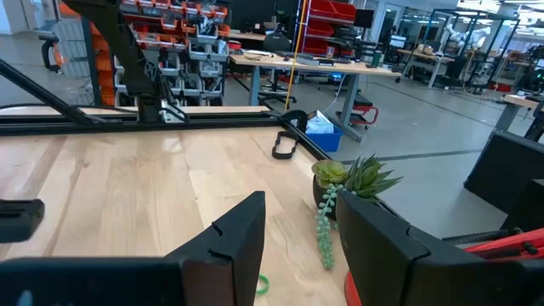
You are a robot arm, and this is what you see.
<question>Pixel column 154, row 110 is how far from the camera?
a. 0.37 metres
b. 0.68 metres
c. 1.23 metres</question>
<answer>b</answer>
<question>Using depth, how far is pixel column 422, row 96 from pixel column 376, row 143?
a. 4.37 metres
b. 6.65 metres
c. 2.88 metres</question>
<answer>c</answer>
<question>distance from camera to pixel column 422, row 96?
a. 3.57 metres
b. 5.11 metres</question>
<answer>b</answer>
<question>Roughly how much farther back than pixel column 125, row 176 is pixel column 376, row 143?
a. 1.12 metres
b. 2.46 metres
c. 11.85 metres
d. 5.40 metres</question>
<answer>b</answer>
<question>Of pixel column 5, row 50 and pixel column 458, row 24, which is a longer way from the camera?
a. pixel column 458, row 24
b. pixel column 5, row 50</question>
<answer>a</answer>
